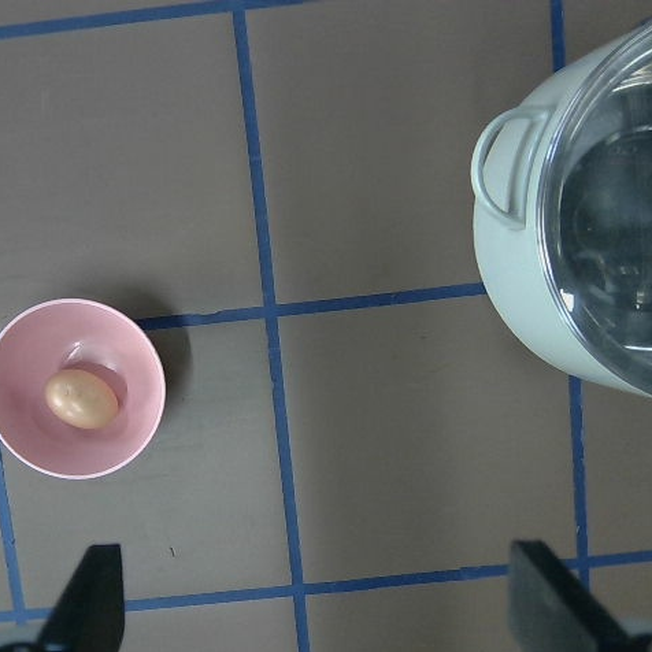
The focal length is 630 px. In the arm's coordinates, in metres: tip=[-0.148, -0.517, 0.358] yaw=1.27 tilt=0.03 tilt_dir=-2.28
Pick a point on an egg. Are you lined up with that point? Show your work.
Egg: pixel (81, 397)
Where the gripper would land: (289, 359)
Offset right in the picture ≈ -0.162 m
Offset up in the picture ≈ -0.025 m
Picture right, in the arm's axes = (cos(yaw), sin(yaw)) = (cos(1.27), sin(1.27)) = (0.296, 0.955)
Picture up, in the arm's axes = (-sin(yaw), cos(yaw)) = (-0.955, 0.296)
Move = offset right · picture right + offset up · picture up = -0.162 · (0.296, 0.955) + (-0.025) · (-0.955, 0.296) = (-0.024, -0.162) m
New position = tip + move = (-0.148, -0.517) + (-0.024, -0.162) = (-0.172, -0.679) m
Distance to move = √((-0.024)² + (-0.162)²) = 0.164 m
Lined up (within 0.02 m)? 0.164 ≥ 0.02, so no
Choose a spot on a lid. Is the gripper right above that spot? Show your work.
Lid: pixel (619, 170)
Where the gripper would land: (289, 359)
Offset right in the picture ≈ 0.237 m
Offset up in the picture ≈ 0.143 m
Picture right, in the arm's axes = (cos(yaw), sin(yaw)) = (cos(1.27), sin(1.27)) = (0.296, 0.955)
Picture up, in the arm's axes = (-sin(yaw), cos(yaw)) = (-0.955, 0.296)
Move = offset right · picture right + offset up · picture up = 0.237 · (0.296, 0.955) + 0.143 · (-0.955, 0.296) = (-0.066, 0.269) m
New position = tip + move = (-0.148, -0.517) + (-0.066, 0.269) = (-0.214, -0.248) m
Distance to move = √((-0.066)² + 0.269²) = 0.277 m
Lined up (within 0.02 m)? 0.277 ≥ 0.02, so no
